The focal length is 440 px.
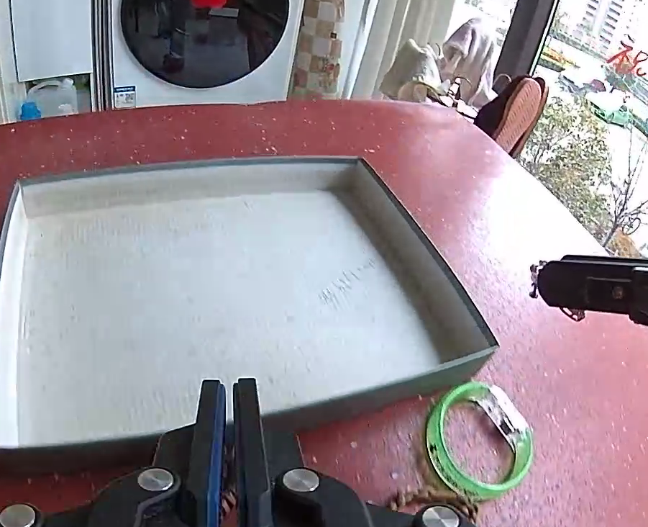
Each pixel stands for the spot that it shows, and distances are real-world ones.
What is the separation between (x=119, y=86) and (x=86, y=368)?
3.849 ft

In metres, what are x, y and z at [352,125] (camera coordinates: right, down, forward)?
(0.039, -0.166, 0.523)

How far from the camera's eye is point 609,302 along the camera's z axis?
147 millimetres

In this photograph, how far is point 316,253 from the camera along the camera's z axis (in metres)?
0.335

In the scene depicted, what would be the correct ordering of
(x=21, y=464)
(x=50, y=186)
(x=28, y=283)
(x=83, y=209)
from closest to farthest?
1. (x=21, y=464)
2. (x=28, y=283)
3. (x=50, y=186)
4. (x=83, y=209)

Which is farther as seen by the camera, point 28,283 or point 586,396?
point 586,396

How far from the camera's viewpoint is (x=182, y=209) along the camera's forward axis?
335 millimetres

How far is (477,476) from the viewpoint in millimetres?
240

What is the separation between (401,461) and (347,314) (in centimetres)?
10.5

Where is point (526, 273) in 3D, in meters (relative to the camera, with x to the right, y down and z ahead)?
(0.198, 0.008, 0.400)

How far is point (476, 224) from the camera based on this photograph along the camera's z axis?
0.435m

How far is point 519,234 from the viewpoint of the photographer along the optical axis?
445 mm

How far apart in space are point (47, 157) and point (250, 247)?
22.6cm

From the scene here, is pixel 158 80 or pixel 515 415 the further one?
pixel 158 80

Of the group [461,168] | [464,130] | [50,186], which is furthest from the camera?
[464,130]

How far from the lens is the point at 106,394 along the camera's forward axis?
0.212 metres

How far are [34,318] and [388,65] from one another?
4.277 feet

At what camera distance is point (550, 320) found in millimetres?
362

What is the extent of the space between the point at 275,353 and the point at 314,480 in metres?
0.191

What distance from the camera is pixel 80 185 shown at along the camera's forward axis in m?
0.293

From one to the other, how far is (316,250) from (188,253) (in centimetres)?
9.6

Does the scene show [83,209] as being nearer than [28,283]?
No

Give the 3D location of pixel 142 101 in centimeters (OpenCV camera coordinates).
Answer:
(-53.2, -50.0, 120.1)
